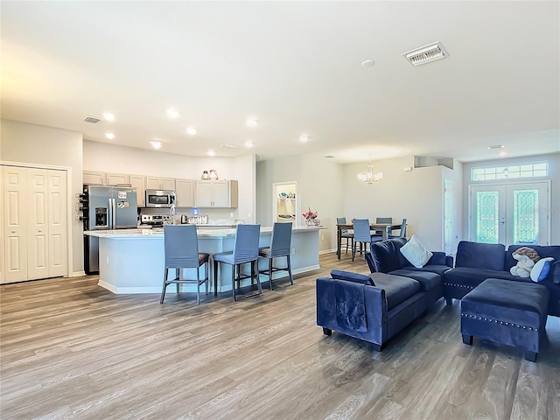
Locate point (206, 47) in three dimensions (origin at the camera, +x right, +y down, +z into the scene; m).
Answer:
(-0.67, -1.47, 2.78)

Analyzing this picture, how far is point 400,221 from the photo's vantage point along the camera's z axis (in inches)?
341

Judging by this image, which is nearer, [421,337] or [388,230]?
[421,337]

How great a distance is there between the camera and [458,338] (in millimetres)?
2930

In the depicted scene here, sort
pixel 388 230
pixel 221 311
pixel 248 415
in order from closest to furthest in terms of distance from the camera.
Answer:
pixel 248 415
pixel 221 311
pixel 388 230

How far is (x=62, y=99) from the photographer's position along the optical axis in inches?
159

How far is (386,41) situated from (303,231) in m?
3.77

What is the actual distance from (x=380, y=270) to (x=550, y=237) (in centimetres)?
714

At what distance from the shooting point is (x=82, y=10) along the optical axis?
7.49 ft

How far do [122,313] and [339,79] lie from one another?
372 cm

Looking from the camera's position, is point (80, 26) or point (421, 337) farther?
point (421, 337)

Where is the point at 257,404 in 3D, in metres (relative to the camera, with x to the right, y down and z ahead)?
(-0.14, 1.25, 1.97)

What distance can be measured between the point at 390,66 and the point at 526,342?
2.77 m

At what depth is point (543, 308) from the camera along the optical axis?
267cm

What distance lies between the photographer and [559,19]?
7.82ft

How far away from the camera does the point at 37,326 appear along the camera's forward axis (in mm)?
3254

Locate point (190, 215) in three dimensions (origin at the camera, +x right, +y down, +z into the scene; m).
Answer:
(-2.41, 0.15, 8.24)

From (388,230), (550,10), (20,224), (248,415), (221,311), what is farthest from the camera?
(388,230)

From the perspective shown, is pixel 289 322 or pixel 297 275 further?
pixel 297 275

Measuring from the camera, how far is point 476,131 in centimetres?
575

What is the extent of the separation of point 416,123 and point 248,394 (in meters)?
4.90

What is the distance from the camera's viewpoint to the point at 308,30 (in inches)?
99.1

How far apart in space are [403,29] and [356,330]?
8.52ft
